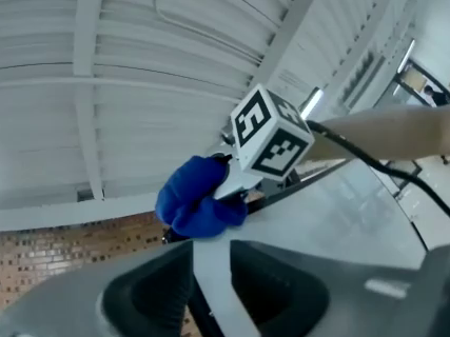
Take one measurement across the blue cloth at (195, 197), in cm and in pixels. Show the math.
True span ≈ 10.6 cm
Opposite edges: (180, 166), (214, 235)
Span in pixels = √((214 − 180)² + (235 − 166)²) = 77 px
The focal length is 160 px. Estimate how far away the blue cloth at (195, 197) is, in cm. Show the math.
Distance = focal length × true span ÷ span in pixels = 160 × 10.6 ÷ 77 = 22.0 cm
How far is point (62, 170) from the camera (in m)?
1.296
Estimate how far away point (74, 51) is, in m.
0.694
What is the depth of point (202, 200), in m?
0.215
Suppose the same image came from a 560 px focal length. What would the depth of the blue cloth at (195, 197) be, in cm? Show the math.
Distance = focal length × true span ÷ span in pixels = 560 × 10.6 ÷ 77 = 77.1 cm
